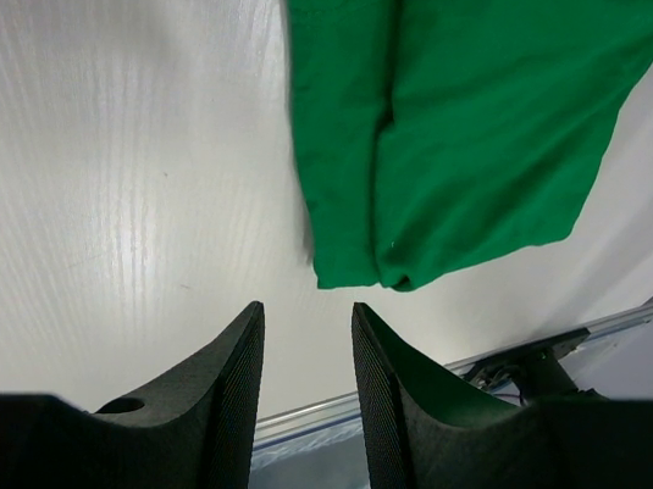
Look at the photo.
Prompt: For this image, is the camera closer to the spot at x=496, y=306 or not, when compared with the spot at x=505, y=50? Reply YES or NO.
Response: NO.

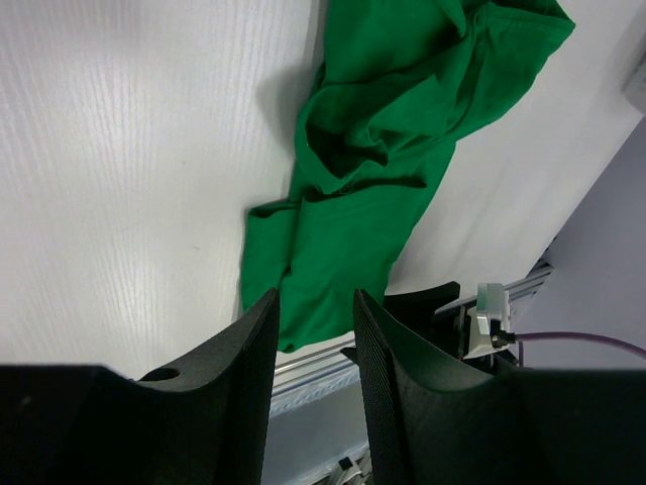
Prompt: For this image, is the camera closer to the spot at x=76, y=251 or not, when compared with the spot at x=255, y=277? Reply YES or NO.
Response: YES.

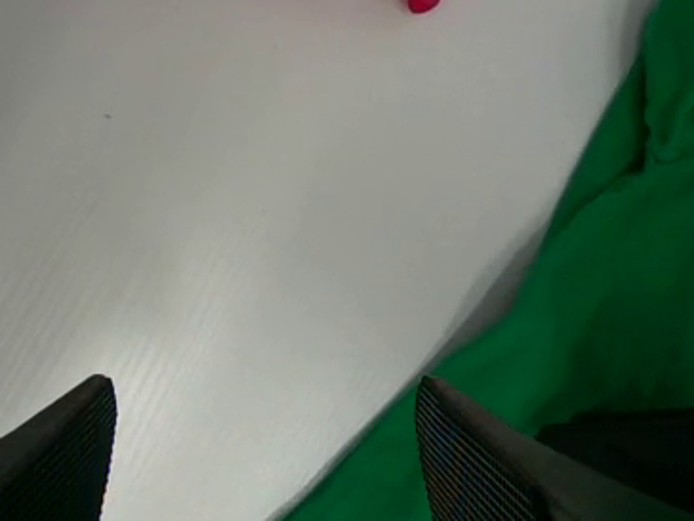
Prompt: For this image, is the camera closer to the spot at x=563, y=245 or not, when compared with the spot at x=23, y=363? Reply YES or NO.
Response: NO.

